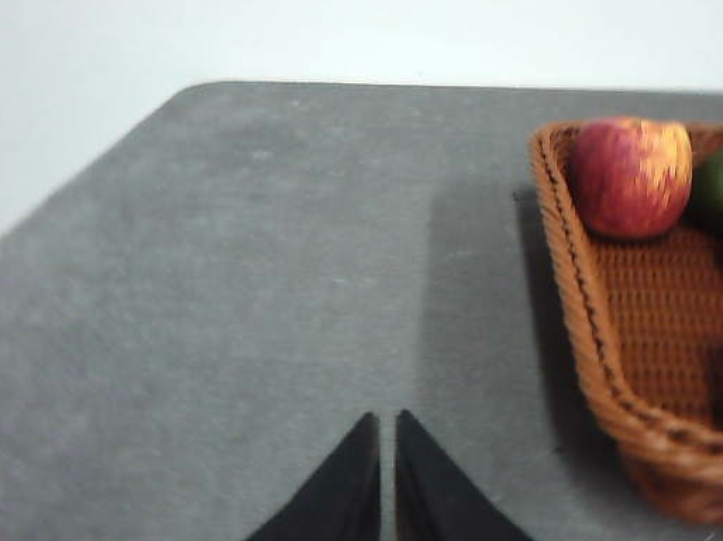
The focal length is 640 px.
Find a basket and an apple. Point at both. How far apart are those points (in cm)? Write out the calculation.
Basket: pixel (651, 307), depth ≈ 34.0 cm
Apple: pixel (629, 164), depth ≈ 36.2 cm
Gap in the image plane ≈ 8.0 cm
Depth gap = 36.2 − 34.0 = 2.2 cm
Straight-line distance = √(gap in the image plane² + depth gap²) = √(8.0² + 2.2²) = 8.3 cm
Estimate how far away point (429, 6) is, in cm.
65.9
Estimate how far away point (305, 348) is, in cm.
32.3
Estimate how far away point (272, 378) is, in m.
0.305
